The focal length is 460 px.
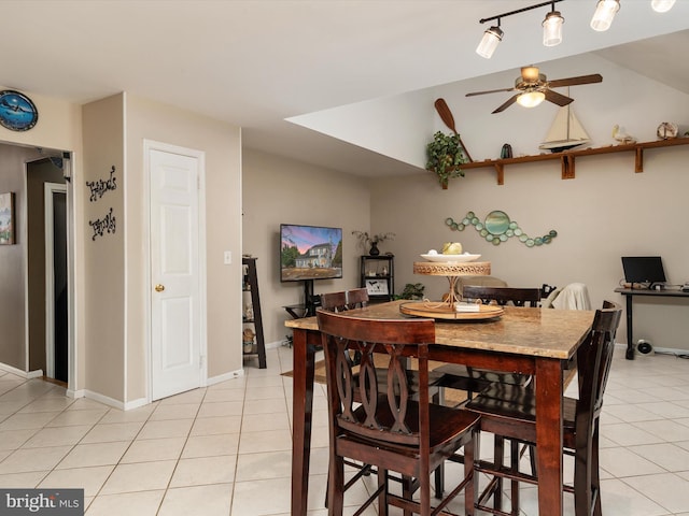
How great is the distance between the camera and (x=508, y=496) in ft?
7.18

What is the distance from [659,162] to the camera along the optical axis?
5172 mm

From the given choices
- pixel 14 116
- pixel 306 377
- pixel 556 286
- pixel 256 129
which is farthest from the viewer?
pixel 556 286

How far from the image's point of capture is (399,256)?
716 centimetres

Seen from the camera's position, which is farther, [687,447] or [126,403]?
[126,403]

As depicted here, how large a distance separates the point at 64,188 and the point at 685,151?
257 inches

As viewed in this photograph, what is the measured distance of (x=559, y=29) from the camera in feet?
6.84

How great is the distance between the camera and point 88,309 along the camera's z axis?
367cm

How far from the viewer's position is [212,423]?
312cm

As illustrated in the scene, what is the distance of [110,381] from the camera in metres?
3.50

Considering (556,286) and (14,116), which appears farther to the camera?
(556,286)

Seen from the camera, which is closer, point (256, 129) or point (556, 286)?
point (256, 129)

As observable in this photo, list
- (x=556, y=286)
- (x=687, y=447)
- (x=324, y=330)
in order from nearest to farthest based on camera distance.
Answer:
1. (x=324, y=330)
2. (x=687, y=447)
3. (x=556, y=286)

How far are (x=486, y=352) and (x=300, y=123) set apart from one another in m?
3.23

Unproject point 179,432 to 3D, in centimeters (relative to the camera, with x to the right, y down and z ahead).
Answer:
(-107, 114, 296)

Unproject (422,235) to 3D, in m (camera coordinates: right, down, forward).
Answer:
(1.19, -0.34, 6.92)

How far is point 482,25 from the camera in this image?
245cm

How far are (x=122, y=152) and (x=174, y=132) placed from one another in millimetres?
489

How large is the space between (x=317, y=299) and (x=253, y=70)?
3313 mm

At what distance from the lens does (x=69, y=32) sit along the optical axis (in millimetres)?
2471

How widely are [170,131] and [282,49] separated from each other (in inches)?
56.3

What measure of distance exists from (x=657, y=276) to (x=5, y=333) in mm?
6956

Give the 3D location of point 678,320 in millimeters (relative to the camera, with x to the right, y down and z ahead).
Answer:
(3756, 708, 5113)
